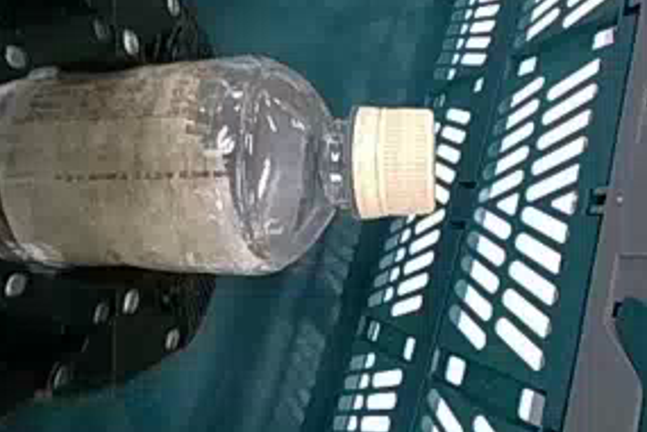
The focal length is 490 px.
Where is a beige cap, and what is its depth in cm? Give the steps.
Pixel: (396, 162)
Edges: (350, 162), (434, 162)
Span in pixels = 434 - 350 = 84 px
Real span ≈ 2.4 cm
Distance = focal length · real span / span in pixels = 490 · 2.4 / 84 = 14.0 cm
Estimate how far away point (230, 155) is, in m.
0.131
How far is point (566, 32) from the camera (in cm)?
26.0
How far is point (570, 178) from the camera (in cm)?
21.9
